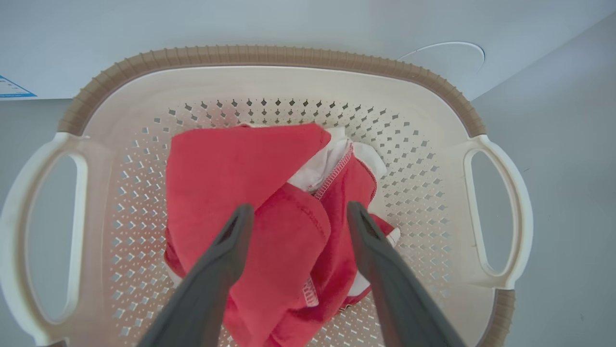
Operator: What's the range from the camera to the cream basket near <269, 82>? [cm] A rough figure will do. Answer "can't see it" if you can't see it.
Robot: 22 cm.
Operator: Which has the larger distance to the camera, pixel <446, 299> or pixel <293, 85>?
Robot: Pixel <293, 85>.
